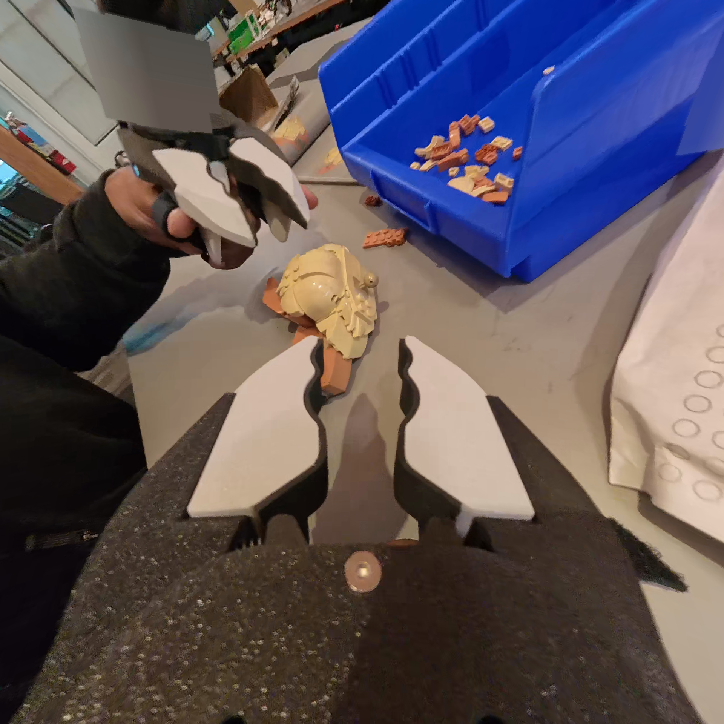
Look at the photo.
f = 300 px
the spot at x=182, y=494 z-depth	6 centimetres
further back: the spot at x=34, y=612 or the spot at x=710, y=278	The spot at x=34, y=612
proximity winner the spot at x=433, y=546 vs the spot at x=572, y=186	The spot at x=433, y=546
point-to-point distance the spot at x=433, y=546–the spot at x=317, y=236	31 centimetres
direct distance the spot at x=710, y=278–the spot at x=572, y=186	6 centimetres
